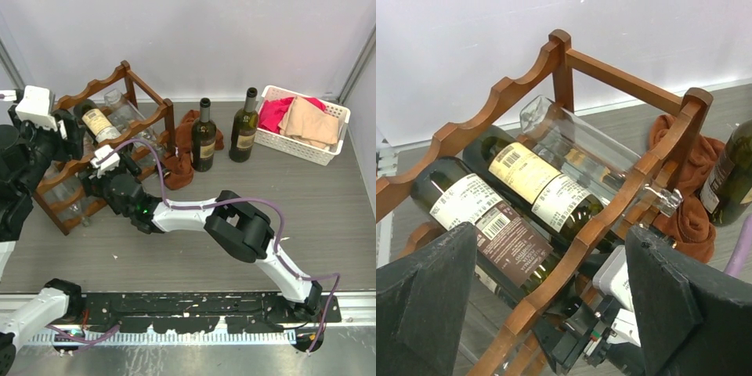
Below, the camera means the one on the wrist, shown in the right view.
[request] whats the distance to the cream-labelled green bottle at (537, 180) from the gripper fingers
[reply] approx. 27.6 cm
